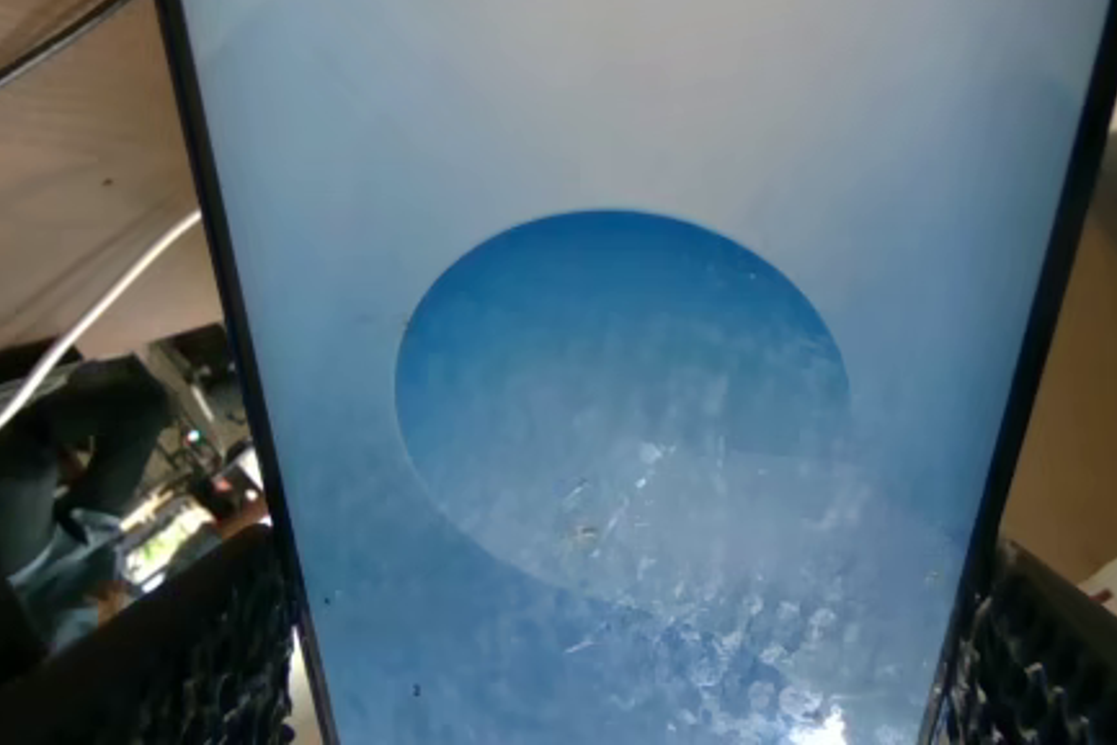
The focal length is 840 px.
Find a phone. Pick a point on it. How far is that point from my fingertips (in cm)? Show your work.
Where the fingertips would meet: pixel (632, 578), depth ≈ 9.5 cm
Phone: pixel (648, 109), depth ≈ 6.8 cm
Forward = object depth − fingertip depth = 6.8 − 9.5 = -2.7 cm
Right of the fingertips ≈ 0.2 cm
Down from the fingertips ≈ -4.8 cm
Distance = √(forward² + right² + down²) = √((-2.7)² + 0.2² + (-4.8)²) = 5.5 cm
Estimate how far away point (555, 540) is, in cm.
8.5
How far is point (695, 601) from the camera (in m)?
0.09
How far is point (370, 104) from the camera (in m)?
0.07
